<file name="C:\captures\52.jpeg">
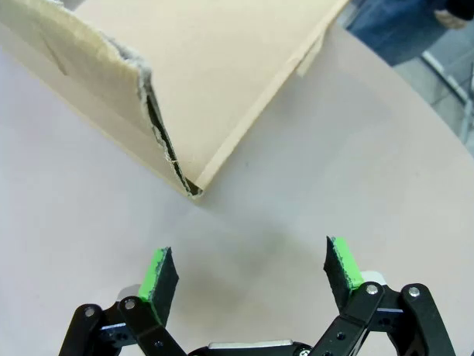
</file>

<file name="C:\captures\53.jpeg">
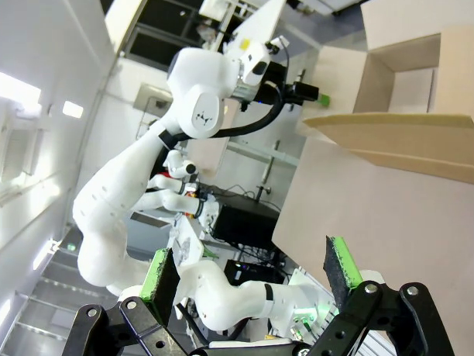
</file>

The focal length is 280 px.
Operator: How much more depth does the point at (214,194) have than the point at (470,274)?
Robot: around 174.2 cm
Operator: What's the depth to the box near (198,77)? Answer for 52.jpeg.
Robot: around 25.9 cm
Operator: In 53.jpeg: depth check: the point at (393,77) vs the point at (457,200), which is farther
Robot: the point at (393,77)
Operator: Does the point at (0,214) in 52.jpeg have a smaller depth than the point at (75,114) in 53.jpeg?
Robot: yes
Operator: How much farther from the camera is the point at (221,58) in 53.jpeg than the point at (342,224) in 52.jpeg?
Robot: 27.1 cm
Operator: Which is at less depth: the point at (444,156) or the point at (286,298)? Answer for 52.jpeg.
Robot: the point at (286,298)
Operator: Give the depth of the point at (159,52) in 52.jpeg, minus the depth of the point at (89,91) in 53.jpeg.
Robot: -378.0 cm
